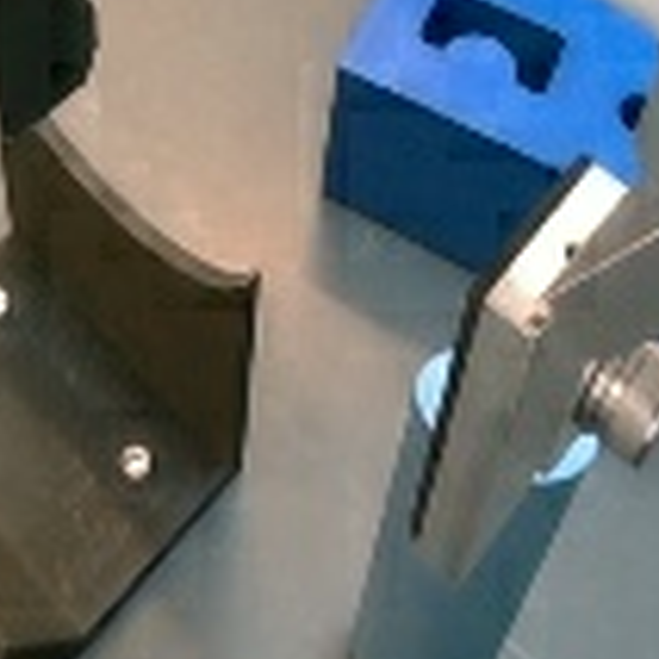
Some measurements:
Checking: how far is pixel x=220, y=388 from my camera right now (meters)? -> 0.313 meters
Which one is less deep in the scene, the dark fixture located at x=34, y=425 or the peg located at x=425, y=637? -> the peg
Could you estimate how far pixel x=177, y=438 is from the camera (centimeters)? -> 33.2 centimeters
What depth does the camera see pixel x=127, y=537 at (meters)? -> 0.311 meters
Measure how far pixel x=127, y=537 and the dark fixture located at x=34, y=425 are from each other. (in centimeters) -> 4.7 centimeters
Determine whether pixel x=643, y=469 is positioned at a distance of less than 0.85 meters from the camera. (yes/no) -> yes
